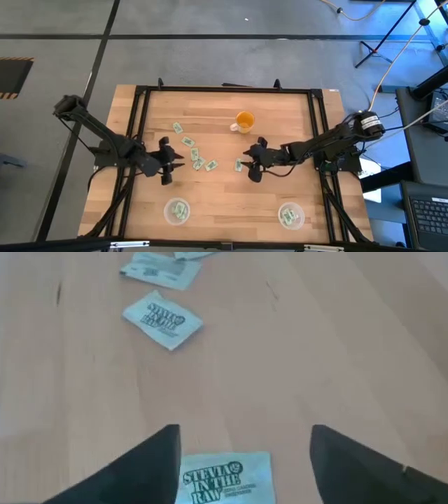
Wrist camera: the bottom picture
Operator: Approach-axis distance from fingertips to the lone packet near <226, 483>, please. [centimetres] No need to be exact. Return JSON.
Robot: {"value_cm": 5}
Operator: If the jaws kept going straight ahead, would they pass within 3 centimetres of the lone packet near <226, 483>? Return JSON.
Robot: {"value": false}
